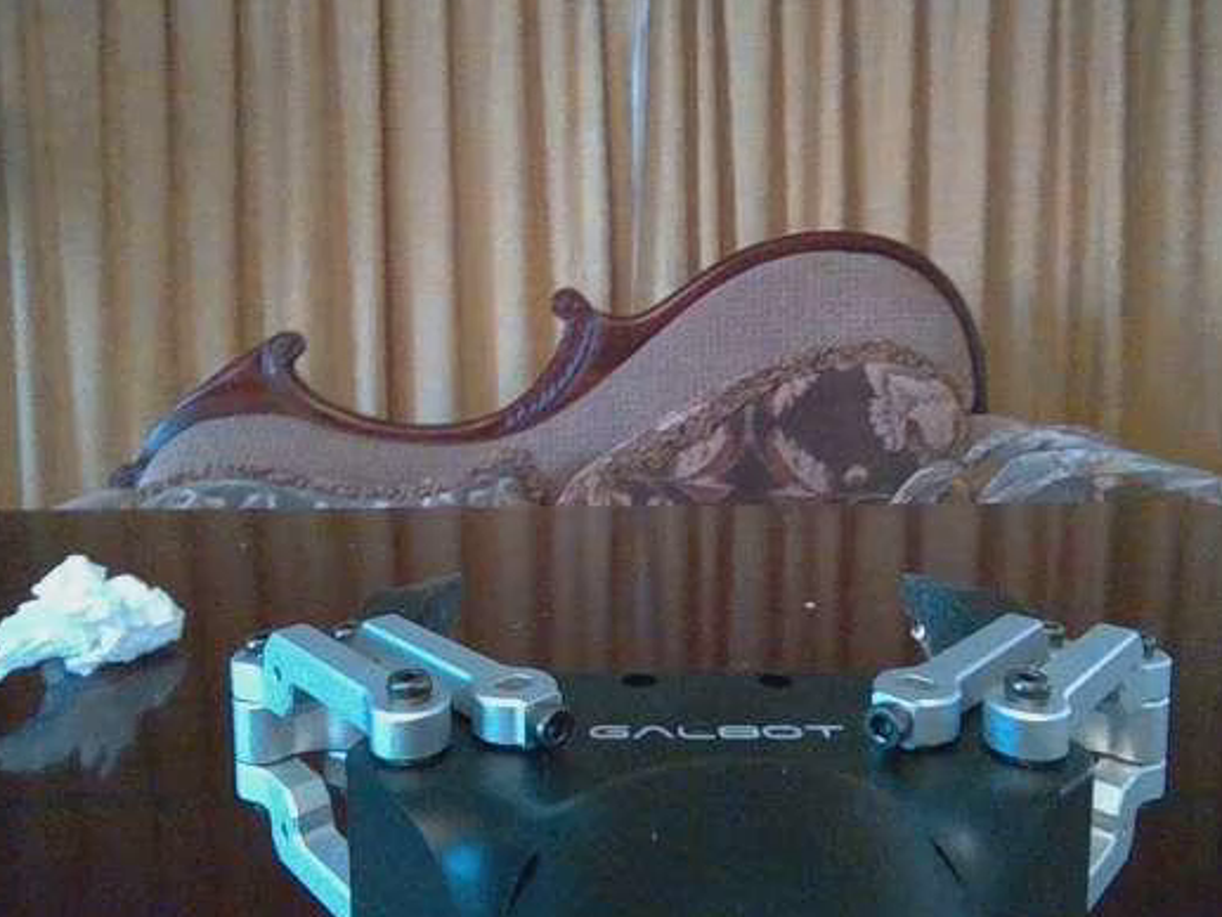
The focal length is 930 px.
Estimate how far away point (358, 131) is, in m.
2.27
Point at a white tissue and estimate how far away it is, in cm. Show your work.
Location: (91, 620)
Edges: (70, 556), (80, 671)
Size in the image = √((80 - 70)² + (671 - 556)²) = 115 px
Real size ≈ 4.5 cm
Depth = focal length · real size / size in the image = 930 · 4.5 / 115 = 36.4 cm
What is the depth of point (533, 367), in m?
2.33
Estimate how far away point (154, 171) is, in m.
2.28
